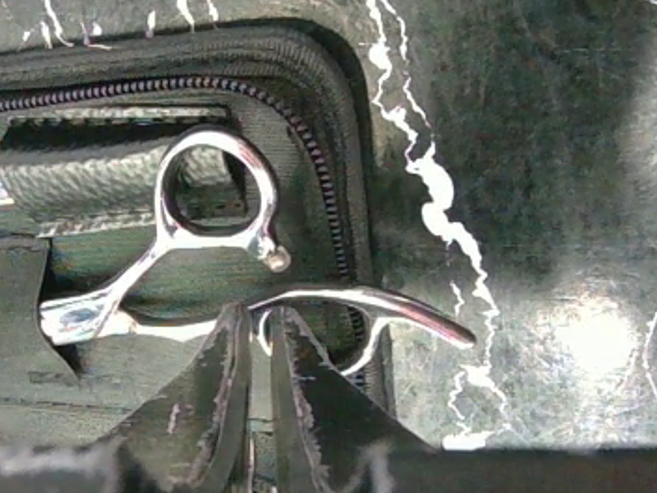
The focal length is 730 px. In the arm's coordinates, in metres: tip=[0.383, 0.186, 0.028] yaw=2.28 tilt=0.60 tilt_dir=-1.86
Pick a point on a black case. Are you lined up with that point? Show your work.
Black case: at (267, 83)
Spot straight below the gripper: (264, 319)
Error right in the image: about 0.001 m
Error up in the image: about 0.049 m
Image right, in the arm's axes = (cos(yaw), sin(yaw)) = (cos(2.28), sin(2.28)) = (-0.651, 0.759)
Image up, in the arm's axes = (-sin(yaw), cos(yaw)) = (-0.759, -0.651)
Move = error right * image right + error up * image up = 0.001 * (-0.651, 0.759) + 0.049 * (-0.759, -0.651) = (-0.038, -0.031) m
Target = tip + move = (0.383, 0.186) + (-0.038, -0.031) = (0.345, 0.155) m
Length of the move = sqrt((-0.038)^2 + (-0.031)^2) = 0.049 m
Lined up (within 0.02 m)? 0.049 >= 0.02, so no
